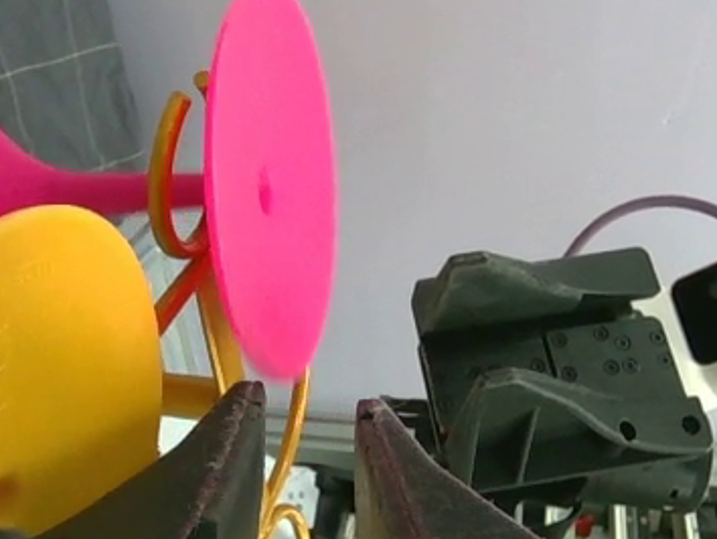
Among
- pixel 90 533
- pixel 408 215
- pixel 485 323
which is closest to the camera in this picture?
pixel 90 533

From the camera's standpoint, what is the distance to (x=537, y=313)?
1.058 feet

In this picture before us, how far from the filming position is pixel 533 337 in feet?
1.086

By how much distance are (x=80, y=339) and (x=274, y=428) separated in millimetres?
799

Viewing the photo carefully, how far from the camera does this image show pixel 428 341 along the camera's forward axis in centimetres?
32.6

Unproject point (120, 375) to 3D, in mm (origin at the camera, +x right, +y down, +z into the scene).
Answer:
(-33, 15, 106)

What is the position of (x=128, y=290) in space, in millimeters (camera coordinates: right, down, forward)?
(-30, 3, 102)

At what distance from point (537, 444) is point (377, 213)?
0.458 metres

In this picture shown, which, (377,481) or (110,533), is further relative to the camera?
(377,481)

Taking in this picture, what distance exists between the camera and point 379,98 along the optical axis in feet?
2.252

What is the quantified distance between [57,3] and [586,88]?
41.8cm

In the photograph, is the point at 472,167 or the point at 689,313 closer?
the point at 689,313

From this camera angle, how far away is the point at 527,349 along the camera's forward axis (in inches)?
12.97

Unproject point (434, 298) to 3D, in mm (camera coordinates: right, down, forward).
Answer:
(27, 11, 292)

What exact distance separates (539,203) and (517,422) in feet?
1.470

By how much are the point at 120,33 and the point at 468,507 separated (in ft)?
2.310

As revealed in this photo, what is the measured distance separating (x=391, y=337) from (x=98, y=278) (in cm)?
71.1

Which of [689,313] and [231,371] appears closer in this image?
[231,371]

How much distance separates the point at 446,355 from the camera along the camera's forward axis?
0.325m

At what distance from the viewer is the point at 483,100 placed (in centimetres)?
66.8

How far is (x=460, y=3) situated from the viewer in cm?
63.6

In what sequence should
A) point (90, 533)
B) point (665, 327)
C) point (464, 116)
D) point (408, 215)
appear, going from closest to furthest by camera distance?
point (90, 533)
point (665, 327)
point (464, 116)
point (408, 215)

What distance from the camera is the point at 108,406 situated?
10.5 centimetres
